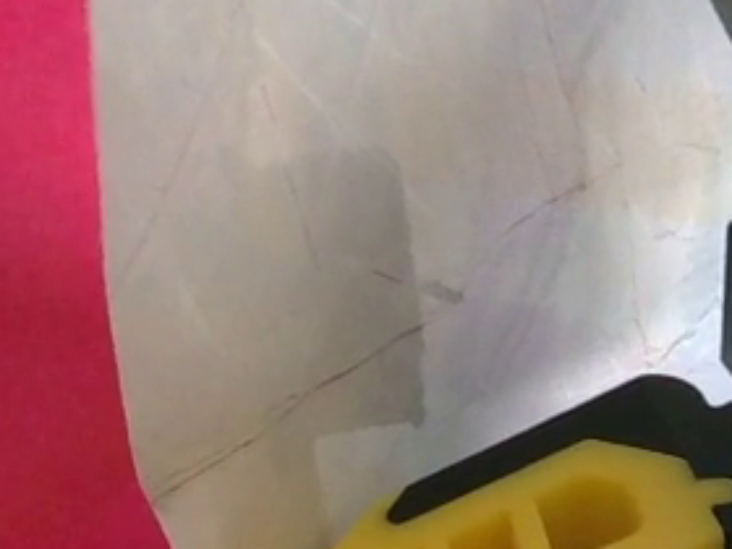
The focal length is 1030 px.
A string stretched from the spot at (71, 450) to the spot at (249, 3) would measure 46 mm.
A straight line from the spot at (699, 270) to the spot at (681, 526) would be 126 mm long.
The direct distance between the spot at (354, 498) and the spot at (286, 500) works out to 15 mm.
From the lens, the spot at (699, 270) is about 224 mm away.
